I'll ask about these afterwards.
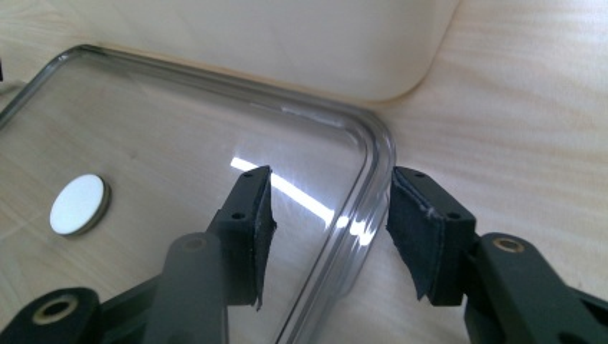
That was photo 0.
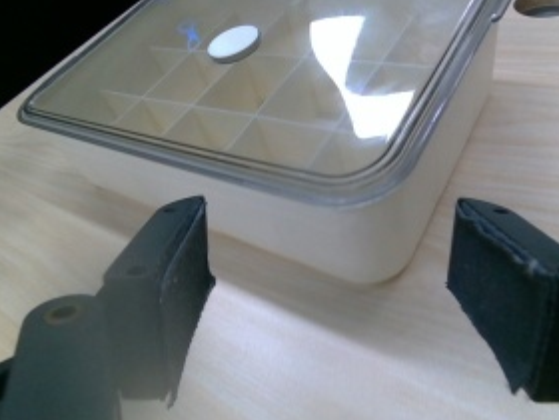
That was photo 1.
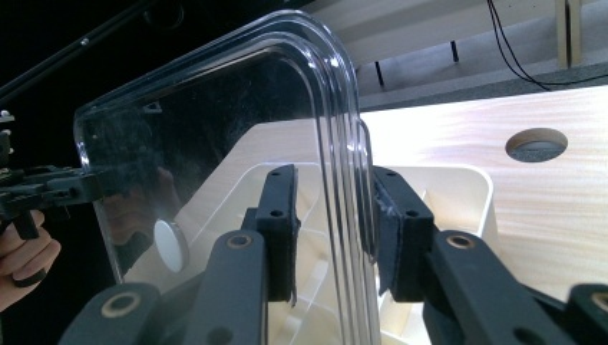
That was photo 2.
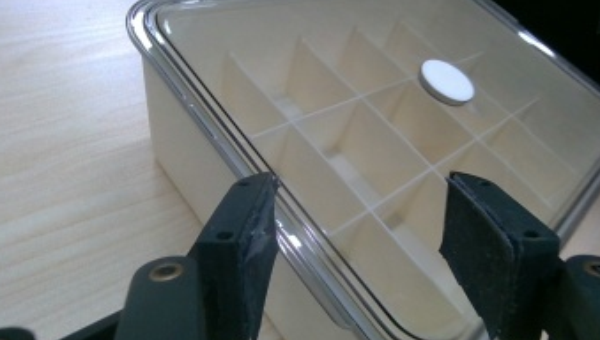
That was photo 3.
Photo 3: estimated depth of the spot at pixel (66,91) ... 24.3 centimetres
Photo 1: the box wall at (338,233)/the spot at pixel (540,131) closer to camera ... the box wall at (338,233)
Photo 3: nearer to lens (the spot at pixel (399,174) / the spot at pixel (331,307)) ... the spot at pixel (331,307)
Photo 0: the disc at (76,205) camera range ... 16.9 centimetres
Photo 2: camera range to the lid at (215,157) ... 19.6 centimetres
